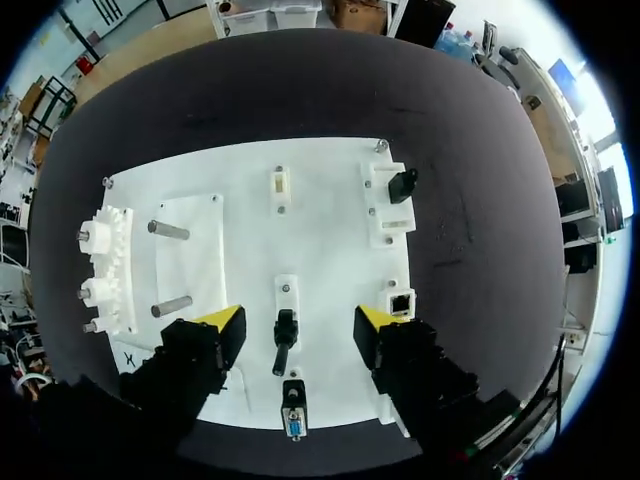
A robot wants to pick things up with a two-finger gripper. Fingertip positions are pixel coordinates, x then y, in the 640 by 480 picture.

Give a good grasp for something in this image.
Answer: [[255, 333], [311, 334]]

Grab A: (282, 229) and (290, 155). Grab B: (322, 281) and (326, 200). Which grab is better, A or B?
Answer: A

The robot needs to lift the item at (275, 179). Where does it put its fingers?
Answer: [[257, 191], [305, 191]]

